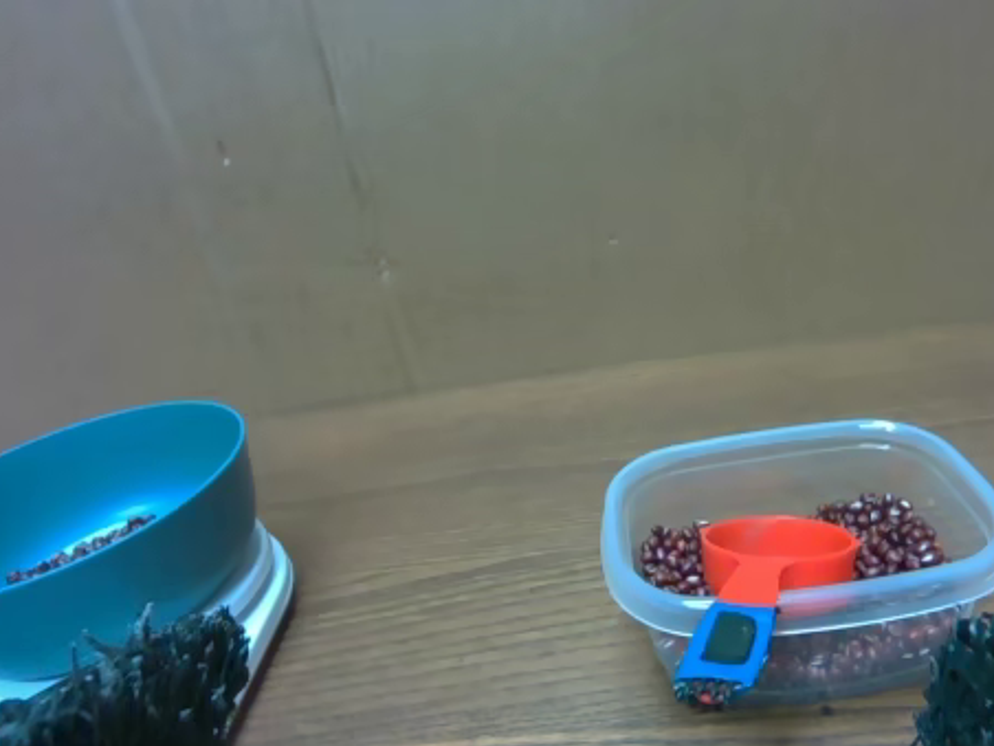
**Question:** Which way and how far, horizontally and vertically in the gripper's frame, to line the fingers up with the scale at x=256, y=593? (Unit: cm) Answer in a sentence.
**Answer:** In gripper coordinates, pointing the fingers straight at the scale at x=256, y=593 calls for a shift of 17.6 cm to the left and 17.5 cm down.

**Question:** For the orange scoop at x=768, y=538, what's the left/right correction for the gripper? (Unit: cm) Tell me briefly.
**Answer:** 7.6 cm to the right, approximately.

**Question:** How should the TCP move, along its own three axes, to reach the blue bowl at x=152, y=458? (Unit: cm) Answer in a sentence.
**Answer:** You'd move 26.5 cm to the left, 14.0 cm down and 29.5 cm forward.

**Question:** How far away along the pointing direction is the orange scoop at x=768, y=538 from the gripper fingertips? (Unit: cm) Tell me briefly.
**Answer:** Approx. 18.9 cm.

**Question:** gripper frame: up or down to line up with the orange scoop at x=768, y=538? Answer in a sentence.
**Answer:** The gripper should go down.

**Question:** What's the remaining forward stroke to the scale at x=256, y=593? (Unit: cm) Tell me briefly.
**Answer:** Close to 21.8 cm.

